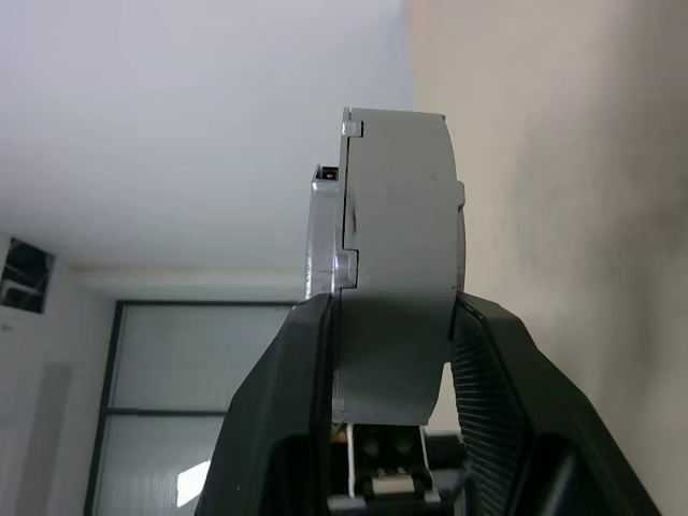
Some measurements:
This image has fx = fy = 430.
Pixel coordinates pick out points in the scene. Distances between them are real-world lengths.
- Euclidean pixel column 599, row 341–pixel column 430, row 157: 17cm
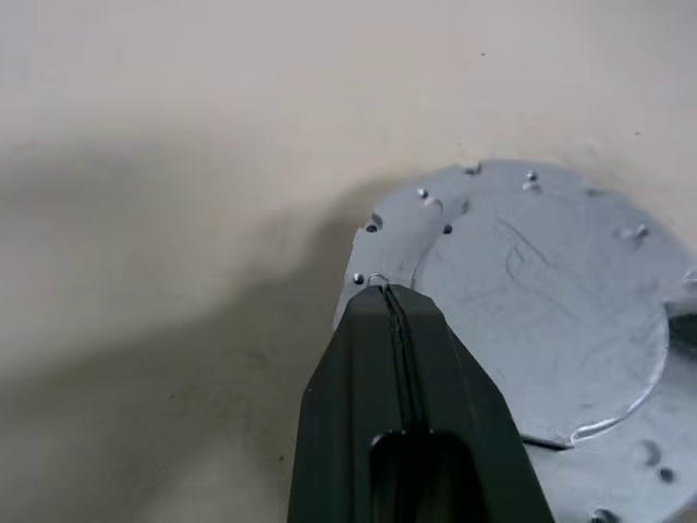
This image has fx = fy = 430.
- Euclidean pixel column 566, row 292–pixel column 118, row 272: 12cm
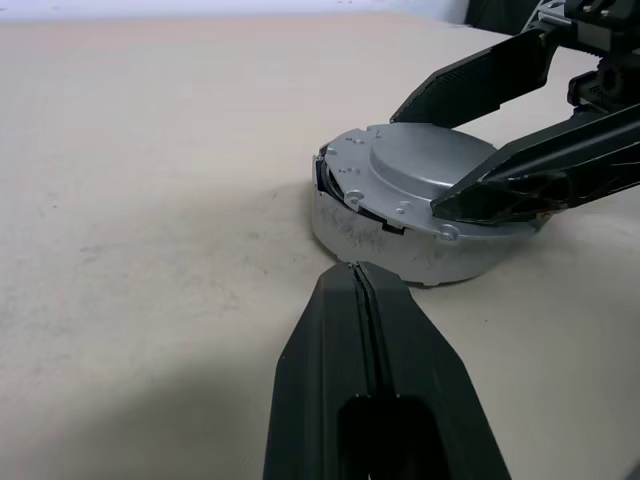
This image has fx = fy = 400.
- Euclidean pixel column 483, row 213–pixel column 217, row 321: 10cm
